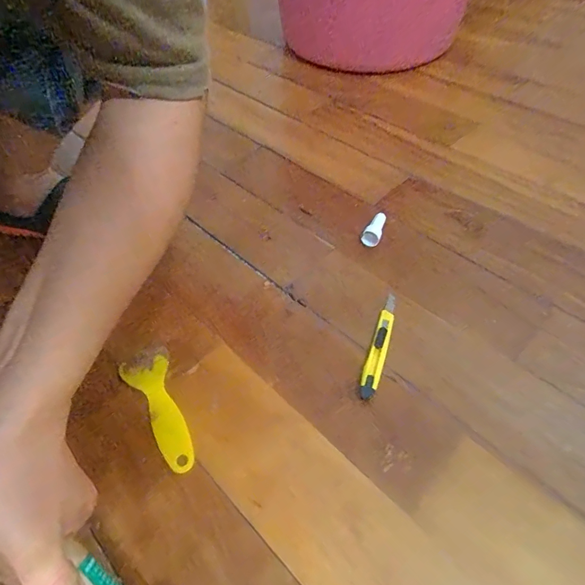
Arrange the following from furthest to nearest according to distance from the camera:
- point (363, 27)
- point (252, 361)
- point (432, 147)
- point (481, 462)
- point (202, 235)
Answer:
point (363, 27), point (432, 147), point (202, 235), point (252, 361), point (481, 462)

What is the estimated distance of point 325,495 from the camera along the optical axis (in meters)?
0.319

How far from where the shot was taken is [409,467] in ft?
1.090

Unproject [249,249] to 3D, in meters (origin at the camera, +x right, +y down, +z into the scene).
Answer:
(-0.054, -0.054, 0.497)

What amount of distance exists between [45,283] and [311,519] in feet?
0.831

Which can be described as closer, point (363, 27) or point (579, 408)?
point (579, 408)

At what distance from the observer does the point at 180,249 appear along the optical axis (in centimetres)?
47.9

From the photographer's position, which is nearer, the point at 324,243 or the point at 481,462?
the point at 481,462

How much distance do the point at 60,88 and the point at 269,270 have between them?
26.2 cm

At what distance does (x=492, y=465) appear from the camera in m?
0.333

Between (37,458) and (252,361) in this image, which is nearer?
(37,458)

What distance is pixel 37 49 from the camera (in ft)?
0.867

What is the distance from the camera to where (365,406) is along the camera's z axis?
36.4 centimetres

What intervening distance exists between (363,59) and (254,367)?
0.572m

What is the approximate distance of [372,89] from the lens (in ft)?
2.239

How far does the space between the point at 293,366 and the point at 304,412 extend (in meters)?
0.048

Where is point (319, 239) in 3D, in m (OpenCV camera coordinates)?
(0.033, -0.066, 0.495)

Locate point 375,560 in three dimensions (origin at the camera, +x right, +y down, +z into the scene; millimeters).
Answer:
(61, 197, 293)

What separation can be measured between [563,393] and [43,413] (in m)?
0.406

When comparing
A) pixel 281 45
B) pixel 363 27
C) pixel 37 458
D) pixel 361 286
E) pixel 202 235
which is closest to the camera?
pixel 37 458

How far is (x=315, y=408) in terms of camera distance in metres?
0.363

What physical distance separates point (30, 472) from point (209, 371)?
20.2 cm

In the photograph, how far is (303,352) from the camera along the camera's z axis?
1.309ft
